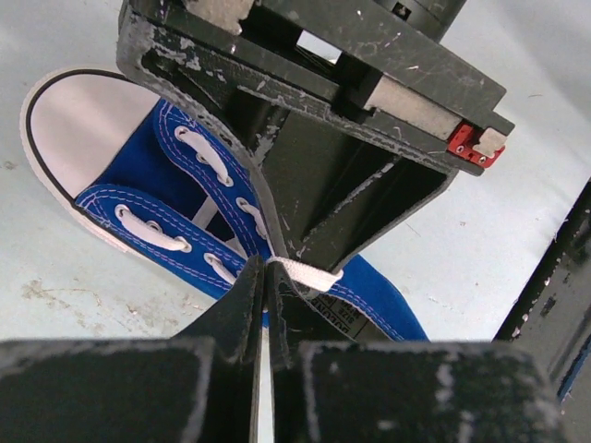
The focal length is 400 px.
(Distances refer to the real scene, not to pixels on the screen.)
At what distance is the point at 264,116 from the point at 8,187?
18.8 centimetres

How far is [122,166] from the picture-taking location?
0.187 metres

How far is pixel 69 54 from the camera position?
8.68 inches

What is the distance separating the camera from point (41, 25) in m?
0.217

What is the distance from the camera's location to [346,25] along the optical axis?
0.075 metres

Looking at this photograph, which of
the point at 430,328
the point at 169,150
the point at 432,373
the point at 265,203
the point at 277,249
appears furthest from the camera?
the point at 430,328

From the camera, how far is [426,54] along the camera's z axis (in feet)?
0.278

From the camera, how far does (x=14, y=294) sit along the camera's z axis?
209mm

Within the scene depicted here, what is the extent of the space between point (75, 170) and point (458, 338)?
10.56 inches

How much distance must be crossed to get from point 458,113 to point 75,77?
0.584 ft

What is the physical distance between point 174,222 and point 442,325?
20.4cm

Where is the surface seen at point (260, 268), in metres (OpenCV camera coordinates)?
(-0.012, 0.015, 0.132)

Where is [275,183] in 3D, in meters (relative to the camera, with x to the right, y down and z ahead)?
(-0.006, -0.012, 0.122)

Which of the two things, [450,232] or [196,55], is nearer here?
[196,55]

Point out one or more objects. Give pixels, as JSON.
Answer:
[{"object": "white lace", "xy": [310, 274]}]

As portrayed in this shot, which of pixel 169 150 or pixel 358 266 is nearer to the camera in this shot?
pixel 169 150

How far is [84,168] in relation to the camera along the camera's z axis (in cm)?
18.5

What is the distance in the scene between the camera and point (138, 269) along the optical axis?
0.228 m
